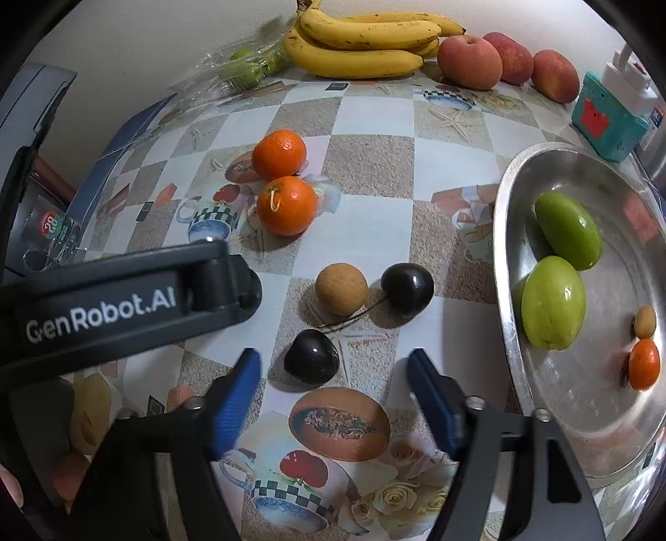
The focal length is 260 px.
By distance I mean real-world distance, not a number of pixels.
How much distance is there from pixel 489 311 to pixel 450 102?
19.6cm

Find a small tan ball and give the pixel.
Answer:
(644,321)

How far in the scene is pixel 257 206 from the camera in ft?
0.471

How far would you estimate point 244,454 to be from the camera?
0.120 metres

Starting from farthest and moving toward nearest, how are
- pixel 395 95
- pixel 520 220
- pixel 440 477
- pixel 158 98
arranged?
pixel 158 98
pixel 395 95
pixel 520 220
pixel 440 477

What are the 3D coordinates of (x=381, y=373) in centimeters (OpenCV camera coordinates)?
(2.6, 4.5, 12.5)

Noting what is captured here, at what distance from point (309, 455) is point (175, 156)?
31.9 cm

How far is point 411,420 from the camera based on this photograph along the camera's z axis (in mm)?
113

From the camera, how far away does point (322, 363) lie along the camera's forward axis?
11.5 centimetres

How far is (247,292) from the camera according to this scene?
0.442 feet

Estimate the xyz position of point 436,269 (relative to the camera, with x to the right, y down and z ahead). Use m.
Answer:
(0.059, -0.009, 0.136)

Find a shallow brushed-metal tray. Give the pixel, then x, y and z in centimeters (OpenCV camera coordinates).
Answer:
[505, 266], at (7.9, -0.9, 9.6)

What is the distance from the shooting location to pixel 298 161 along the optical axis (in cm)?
16.1

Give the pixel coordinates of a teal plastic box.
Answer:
(605, 121)

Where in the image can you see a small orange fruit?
[644,364]

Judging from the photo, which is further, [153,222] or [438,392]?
[153,222]

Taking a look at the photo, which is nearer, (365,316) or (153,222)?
(365,316)

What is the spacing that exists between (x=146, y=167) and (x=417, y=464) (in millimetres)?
406

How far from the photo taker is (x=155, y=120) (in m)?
0.316

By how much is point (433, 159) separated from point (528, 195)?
0.238 feet

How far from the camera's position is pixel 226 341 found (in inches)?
5.79
